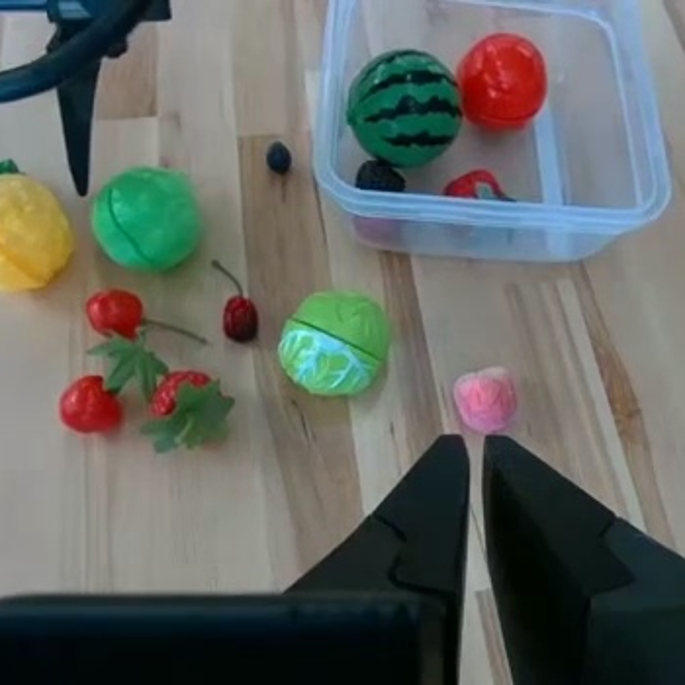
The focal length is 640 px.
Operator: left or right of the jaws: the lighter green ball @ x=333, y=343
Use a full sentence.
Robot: For alignment with the lighter green ball @ x=333, y=343, the direction of travel is left.
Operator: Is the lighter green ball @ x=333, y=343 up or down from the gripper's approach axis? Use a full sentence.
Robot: To aim directly at the lighter green ball @ x=333, y=343, the end effector must shift, in its own frame, down.
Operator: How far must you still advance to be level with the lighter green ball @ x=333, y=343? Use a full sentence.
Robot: Only counting the approach direction, the lighter green ball @ x=333, y=343 is forward of the fingertip plane by 17.2 centimeters.
